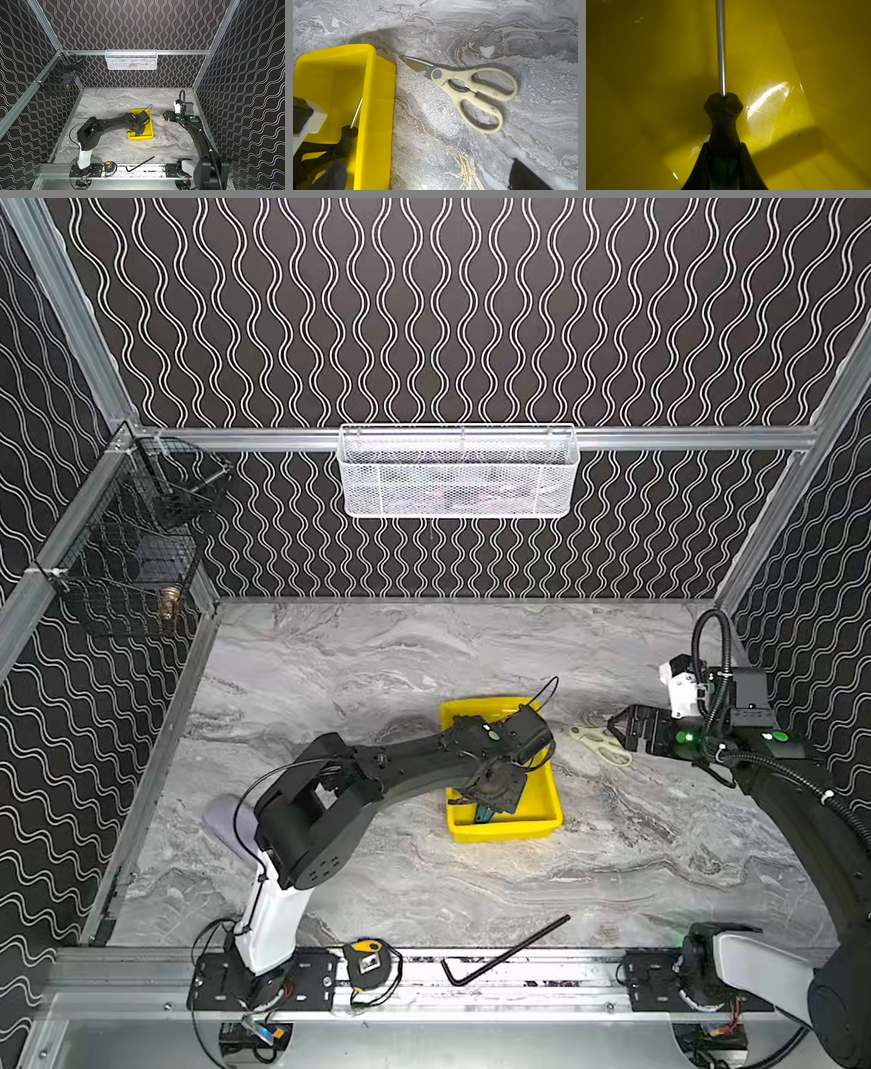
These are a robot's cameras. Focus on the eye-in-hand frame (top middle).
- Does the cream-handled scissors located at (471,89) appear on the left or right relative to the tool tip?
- Right
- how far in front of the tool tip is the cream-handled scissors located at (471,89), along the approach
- Roughly 141 millimeters
